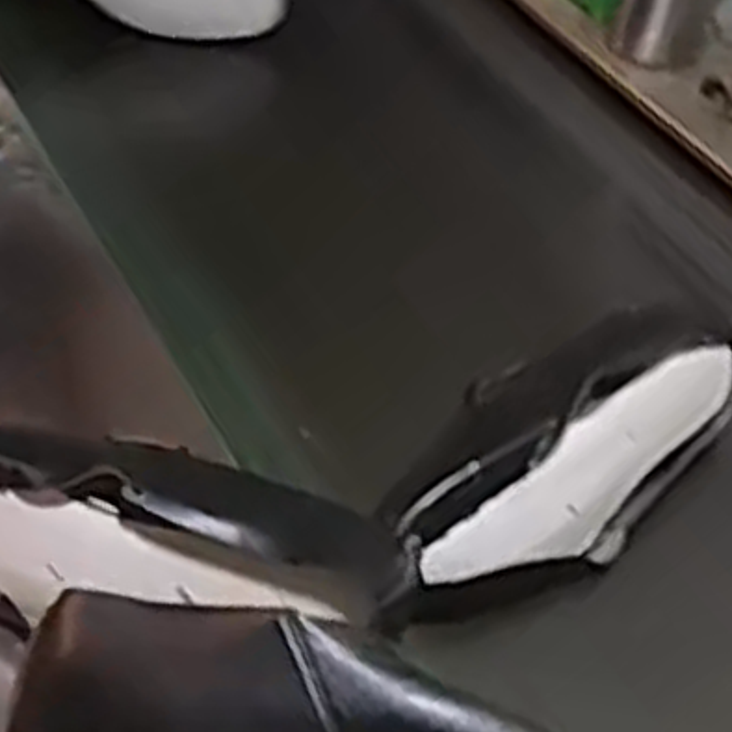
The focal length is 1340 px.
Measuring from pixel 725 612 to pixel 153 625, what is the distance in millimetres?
376

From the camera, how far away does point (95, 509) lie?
0.628 m

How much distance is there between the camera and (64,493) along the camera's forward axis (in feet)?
2.045

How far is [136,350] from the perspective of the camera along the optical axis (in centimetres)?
101.9

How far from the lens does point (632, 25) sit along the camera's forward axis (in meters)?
1.175

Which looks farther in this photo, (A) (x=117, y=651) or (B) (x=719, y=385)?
(B) (x=719, y=385)

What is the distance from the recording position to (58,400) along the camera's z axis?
1022mm

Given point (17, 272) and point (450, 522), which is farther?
point (17, 272)

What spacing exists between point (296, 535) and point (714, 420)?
337mm

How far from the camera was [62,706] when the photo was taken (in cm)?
57.7

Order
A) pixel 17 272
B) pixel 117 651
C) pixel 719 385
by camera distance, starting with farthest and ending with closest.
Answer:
1. pixel 17 272
2. pixel 719 385
3. pixel 117 651

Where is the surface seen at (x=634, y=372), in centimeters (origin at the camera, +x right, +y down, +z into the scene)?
(15.3, 0.4, 79.1)

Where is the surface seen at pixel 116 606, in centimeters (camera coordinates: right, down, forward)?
(-11.2, 10.9, 59.2)

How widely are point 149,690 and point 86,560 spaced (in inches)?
3.87

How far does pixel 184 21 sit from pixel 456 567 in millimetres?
659

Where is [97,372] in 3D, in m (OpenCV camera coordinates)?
(-0.208, 0.005, 1.020)

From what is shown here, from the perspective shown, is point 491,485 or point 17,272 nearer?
point 491,485

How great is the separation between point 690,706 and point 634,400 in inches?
7.30

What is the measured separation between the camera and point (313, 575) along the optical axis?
23.72 inches

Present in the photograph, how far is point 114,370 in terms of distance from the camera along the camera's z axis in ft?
3.351

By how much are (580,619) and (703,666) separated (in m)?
0.081

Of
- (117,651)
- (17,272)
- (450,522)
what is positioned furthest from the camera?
(17,272)

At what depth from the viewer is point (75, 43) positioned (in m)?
1.181
